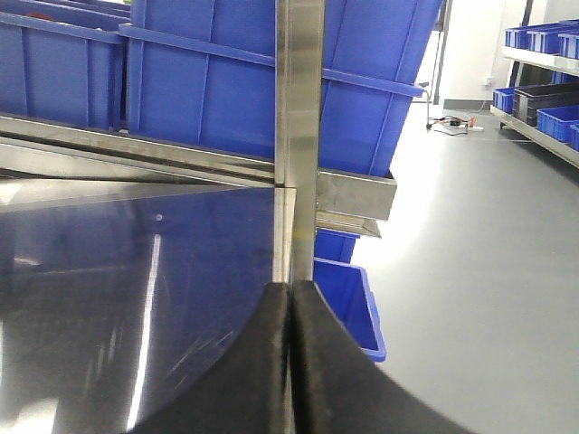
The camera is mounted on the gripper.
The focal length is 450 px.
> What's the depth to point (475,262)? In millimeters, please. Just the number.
2014
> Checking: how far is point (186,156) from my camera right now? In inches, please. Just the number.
28.1
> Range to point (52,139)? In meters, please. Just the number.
0.712
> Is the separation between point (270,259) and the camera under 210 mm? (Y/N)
N
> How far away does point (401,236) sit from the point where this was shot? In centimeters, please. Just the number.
224.4
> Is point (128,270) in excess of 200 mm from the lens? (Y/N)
Y
